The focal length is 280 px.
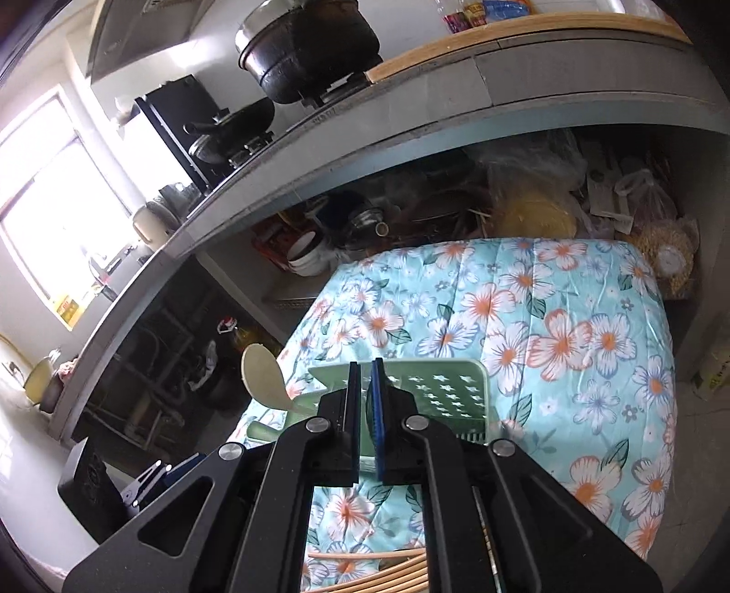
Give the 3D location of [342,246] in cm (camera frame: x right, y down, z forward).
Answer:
(-5.4, -15.5, 78.5)

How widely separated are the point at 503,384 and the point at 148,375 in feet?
5.037

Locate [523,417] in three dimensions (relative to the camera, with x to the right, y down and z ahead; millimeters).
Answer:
(154, 110, 219)

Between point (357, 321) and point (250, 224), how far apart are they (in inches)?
15.83

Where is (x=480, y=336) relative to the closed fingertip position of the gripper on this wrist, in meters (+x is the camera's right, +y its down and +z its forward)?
(0.132, 0.003, 0.166)

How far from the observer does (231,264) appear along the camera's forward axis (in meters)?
0.960

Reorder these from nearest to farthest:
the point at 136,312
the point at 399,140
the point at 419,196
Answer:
the point at 399,140 → the point at 419,196 → the point at 136,312

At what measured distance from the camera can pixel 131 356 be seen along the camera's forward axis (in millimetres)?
1012

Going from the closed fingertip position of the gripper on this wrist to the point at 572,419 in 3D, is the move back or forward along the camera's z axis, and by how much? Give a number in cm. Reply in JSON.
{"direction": "forward", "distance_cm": 5.2}

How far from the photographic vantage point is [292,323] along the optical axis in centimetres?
116.6

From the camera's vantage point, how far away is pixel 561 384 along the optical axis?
20.7 centimetres

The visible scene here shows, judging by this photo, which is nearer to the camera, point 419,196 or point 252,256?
point 419,196

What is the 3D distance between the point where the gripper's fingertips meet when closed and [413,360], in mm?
52

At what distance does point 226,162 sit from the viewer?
0.719 meters

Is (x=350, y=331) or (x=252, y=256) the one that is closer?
(x=350, y=331)

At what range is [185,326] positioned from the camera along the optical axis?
126.7 cm

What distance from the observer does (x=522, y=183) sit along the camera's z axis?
44.5cm

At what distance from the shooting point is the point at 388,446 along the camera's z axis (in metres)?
0.072

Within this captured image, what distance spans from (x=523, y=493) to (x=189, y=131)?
28.27 inches

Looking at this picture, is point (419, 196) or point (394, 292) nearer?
point (394, 292)

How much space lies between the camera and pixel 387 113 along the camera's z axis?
271mm

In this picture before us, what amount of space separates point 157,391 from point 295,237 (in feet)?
3.606

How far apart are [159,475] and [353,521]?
0.212 m

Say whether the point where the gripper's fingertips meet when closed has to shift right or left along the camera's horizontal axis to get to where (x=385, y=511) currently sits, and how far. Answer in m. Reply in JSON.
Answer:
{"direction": "right", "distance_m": 0.023}

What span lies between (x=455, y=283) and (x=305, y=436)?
0.324 metres

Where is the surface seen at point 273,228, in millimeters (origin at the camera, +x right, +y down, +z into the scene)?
(-356, -296, 1074)

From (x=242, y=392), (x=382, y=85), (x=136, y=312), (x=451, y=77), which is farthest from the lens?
(x=242, y=392)
